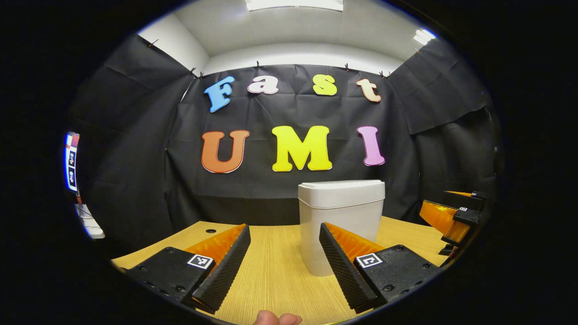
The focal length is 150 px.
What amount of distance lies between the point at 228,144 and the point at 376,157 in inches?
34.96

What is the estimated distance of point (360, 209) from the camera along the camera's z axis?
241 millimetres

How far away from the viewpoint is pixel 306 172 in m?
0.779

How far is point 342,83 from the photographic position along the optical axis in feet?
2.967

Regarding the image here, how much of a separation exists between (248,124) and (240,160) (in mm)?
249

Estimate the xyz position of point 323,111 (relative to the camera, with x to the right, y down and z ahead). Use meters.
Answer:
(0.221, -0.366, 0.856)

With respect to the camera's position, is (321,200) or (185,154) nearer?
(321,200)

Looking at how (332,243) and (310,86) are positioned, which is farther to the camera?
(310,86)

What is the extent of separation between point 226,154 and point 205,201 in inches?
12.79

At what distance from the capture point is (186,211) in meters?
0.667

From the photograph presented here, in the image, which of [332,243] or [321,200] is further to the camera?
[321,200]

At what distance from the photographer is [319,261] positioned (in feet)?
0.807

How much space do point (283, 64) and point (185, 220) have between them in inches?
57.03

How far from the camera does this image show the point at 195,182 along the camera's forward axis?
27.44 inches

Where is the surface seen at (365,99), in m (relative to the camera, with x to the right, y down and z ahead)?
(0.558, -0.522, 0.870)

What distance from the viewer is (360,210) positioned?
240mm

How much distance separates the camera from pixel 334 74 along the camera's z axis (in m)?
0.919

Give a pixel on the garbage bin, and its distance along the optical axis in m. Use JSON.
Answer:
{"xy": [341, 207], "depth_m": 0.237}
